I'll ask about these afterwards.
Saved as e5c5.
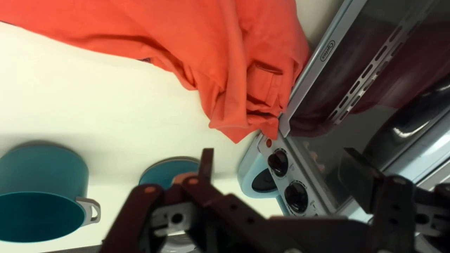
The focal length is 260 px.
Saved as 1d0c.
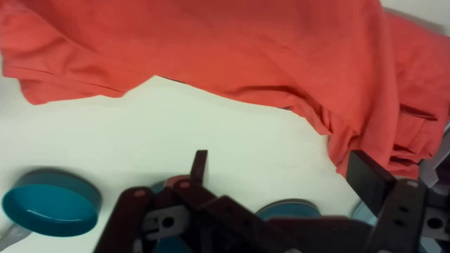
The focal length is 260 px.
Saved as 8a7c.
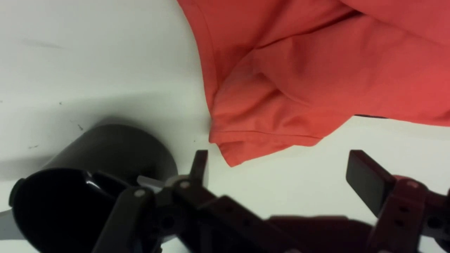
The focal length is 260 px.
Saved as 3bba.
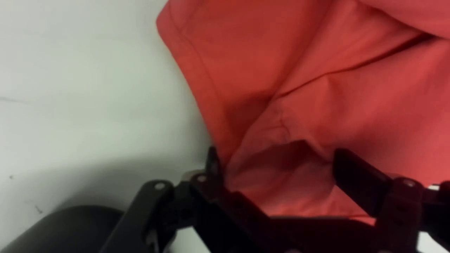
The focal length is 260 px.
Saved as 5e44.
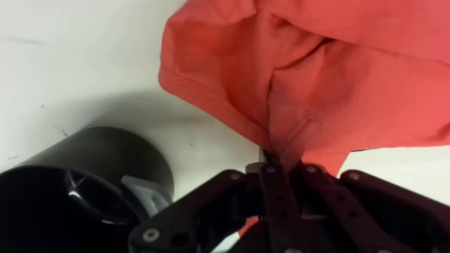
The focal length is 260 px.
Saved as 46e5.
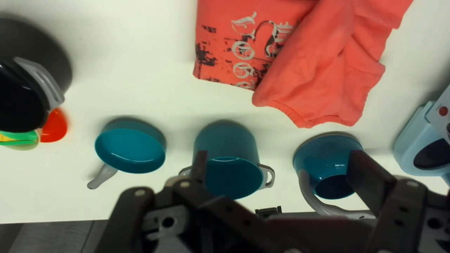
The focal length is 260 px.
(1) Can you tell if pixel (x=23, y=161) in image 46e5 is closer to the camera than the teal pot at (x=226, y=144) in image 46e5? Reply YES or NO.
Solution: NO
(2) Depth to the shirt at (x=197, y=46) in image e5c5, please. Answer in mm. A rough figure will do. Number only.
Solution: 271
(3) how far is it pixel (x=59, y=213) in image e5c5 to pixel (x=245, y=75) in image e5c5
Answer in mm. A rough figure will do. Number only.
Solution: 327
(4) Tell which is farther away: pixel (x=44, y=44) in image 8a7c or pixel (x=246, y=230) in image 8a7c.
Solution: pixel (x=44, y=44) in image 8a7c
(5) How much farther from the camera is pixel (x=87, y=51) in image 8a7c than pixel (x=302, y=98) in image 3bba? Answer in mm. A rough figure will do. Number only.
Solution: 74
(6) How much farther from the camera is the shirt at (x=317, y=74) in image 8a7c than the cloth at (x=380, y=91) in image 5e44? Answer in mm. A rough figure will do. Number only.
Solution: 40
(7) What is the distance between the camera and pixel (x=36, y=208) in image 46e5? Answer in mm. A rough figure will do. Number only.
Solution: 606
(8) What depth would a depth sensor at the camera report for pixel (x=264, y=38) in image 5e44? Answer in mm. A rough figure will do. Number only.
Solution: 165
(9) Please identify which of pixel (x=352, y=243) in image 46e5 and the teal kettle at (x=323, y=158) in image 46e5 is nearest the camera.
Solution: pixel (x=352, y=243) in image 46e5
